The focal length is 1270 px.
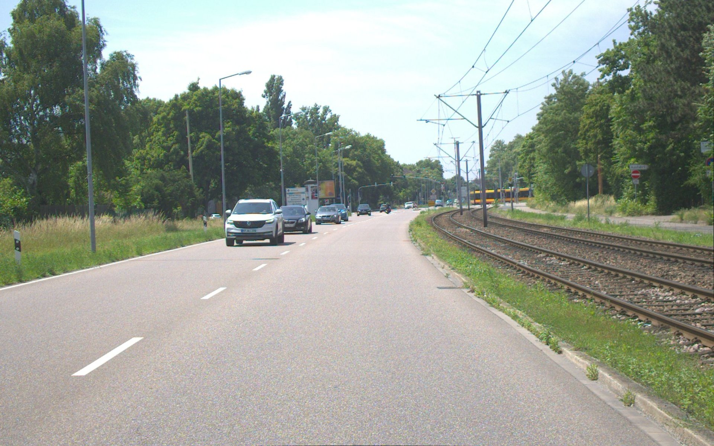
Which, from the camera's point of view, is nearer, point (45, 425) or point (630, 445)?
point (630, 445)

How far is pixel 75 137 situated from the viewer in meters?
78.1

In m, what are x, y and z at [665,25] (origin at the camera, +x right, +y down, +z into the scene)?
(16.41, -10.16, 67.32)

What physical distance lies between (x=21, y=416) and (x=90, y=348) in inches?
156

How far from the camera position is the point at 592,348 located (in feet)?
40.1

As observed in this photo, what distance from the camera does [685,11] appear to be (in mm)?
60642

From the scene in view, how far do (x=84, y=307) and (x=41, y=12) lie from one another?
57812 millimetres

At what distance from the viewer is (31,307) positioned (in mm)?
18737

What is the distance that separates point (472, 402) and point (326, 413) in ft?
3.79

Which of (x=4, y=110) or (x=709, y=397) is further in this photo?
(x=4, y=110)

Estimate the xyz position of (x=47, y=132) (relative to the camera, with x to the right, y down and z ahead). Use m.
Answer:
(-17.21, -4.80, 71.30)

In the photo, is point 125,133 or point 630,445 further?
point 125,133

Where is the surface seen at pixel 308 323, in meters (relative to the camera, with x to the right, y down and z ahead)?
(-0.57, 1.28, 15.60)

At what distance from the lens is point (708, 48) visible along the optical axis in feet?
199

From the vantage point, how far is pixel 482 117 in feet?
227

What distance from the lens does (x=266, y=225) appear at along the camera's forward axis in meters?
48.0

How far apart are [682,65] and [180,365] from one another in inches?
2089

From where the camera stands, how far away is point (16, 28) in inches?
2852

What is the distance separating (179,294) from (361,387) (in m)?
11.1

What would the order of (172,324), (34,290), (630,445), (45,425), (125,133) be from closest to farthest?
1. (630,445)
2. (45,425)
3. (172,324)
4. (34,290)
5. (125,133)

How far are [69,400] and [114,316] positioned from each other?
7302 millimetres

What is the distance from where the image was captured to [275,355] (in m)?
12.4

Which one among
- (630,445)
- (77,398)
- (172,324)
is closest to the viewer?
(630,445)
